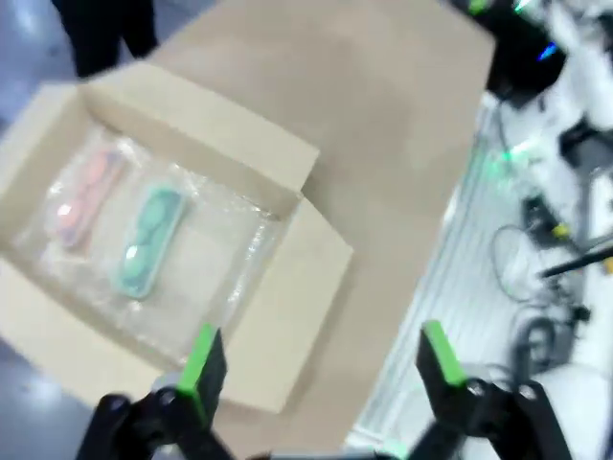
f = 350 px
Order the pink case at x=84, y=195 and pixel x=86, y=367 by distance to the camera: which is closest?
Of the pink case at x=84, y=195 and pixel x=86, y=367, nearest the camera position is pixel x=86, y=367.
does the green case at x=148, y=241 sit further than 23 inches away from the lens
no
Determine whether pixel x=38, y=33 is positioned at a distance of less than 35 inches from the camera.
no
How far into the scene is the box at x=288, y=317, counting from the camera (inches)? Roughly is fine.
The camera's distance to the box at x=288, y=317 comes out to 16 inches.
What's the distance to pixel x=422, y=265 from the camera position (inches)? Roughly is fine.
The distance from the camera to pixel x=422, y=265 is 21 inches.
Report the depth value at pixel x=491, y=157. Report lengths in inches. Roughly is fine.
Pixel x=491, y=157 appears at a camera distance of 34 inches.
